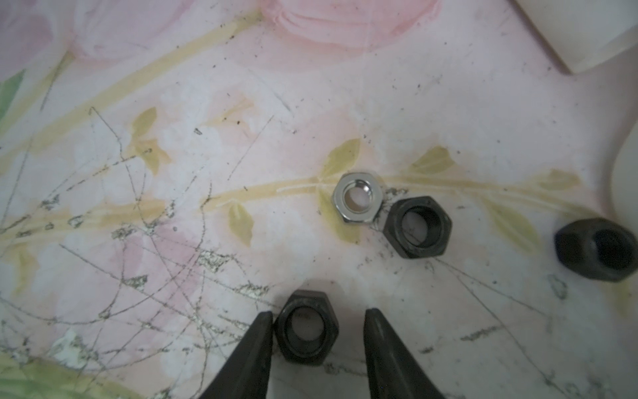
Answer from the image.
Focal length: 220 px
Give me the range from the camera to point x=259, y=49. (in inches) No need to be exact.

5 inches

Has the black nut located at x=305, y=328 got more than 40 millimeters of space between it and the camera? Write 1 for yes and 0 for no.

1

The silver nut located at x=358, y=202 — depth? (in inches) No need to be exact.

4 inches

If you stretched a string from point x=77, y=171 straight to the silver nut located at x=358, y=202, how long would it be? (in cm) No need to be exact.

15 centimeters

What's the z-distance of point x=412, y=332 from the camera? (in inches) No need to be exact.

4 inches

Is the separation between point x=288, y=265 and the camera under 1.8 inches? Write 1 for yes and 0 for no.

0

